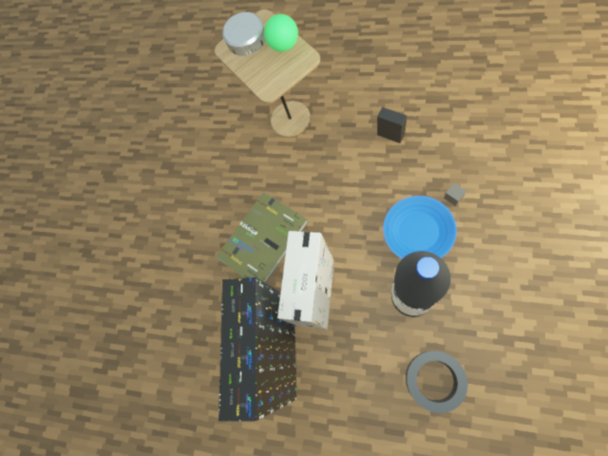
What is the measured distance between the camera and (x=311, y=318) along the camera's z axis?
0.683 meters

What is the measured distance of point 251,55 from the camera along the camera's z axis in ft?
2.743

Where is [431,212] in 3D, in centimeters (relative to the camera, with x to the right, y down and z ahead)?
(28.9, -3.5, 91.8)

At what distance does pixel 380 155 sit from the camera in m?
0.991

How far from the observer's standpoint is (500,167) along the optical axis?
93.0cm

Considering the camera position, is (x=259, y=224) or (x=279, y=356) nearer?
(x=279, y=356)

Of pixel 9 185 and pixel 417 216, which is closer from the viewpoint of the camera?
pixel 417 216

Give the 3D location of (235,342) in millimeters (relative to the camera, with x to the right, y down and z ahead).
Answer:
(-104, 173, 614)

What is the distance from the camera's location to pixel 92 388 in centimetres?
94.5

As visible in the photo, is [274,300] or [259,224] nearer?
[274,300]

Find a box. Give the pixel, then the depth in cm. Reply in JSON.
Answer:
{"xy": [255, 352], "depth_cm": 60.4}

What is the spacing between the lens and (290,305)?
2.282 feet

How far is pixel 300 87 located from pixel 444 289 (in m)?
0.692

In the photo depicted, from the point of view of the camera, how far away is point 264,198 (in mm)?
990

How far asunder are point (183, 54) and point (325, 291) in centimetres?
83.9

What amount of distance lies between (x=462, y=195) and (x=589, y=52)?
0.492 m

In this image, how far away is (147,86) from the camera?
118.4 cm

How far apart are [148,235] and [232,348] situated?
1.772 feet
